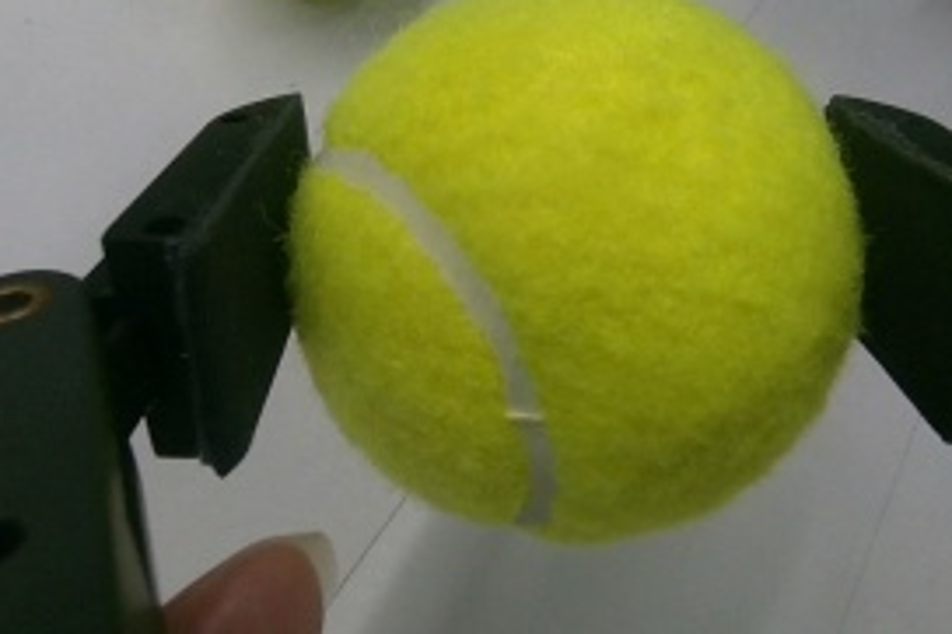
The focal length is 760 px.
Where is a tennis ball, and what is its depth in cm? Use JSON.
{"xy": [572, 236], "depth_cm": 7.6}
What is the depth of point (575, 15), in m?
0.09
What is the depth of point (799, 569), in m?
0.17
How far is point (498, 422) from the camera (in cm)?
8.1
